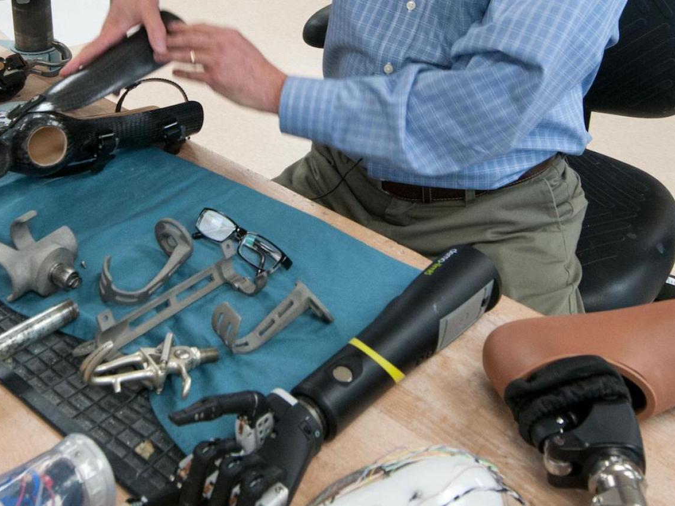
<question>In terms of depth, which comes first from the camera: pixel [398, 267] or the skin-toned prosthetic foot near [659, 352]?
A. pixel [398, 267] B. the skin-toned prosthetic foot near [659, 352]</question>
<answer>B.</answer>
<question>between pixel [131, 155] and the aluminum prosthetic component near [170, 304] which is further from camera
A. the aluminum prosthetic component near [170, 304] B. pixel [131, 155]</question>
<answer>B.</answer>
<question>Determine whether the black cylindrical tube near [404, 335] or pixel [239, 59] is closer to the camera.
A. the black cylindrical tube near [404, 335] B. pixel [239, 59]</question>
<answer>A.</answer>
